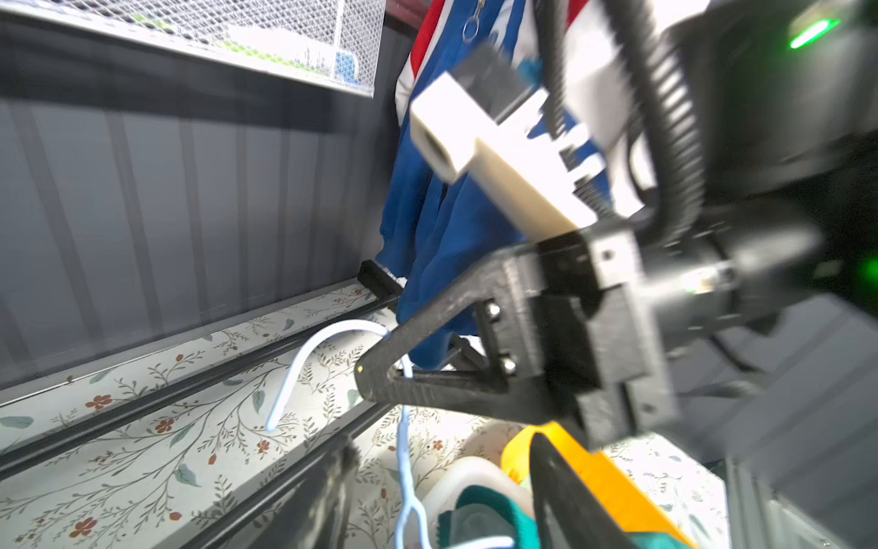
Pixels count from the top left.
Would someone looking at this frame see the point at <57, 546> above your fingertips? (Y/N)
N.
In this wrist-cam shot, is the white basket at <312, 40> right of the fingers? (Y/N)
N.
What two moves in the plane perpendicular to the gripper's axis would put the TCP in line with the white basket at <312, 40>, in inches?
Left by 4.9 in and up by 5.7 in.
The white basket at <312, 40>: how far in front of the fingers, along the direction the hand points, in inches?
12.1 in.
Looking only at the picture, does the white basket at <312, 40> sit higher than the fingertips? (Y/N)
Y.
